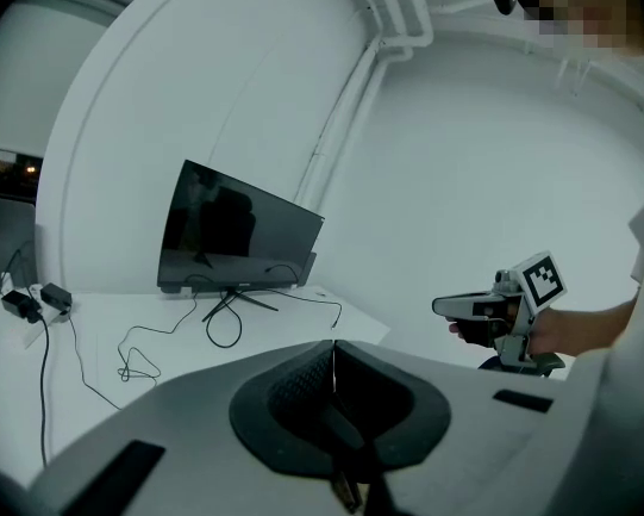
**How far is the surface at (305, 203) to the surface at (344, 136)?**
61 cm

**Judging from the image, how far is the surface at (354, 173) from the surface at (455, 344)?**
131 cm

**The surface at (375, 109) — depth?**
116 cm

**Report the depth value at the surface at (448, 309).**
23 cm

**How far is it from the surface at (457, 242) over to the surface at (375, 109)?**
121 cm

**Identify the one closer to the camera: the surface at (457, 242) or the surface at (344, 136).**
the surface at (457, 242)

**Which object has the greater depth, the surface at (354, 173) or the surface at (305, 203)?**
the surface at (354, 173)

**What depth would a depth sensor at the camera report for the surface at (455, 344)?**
84 cm

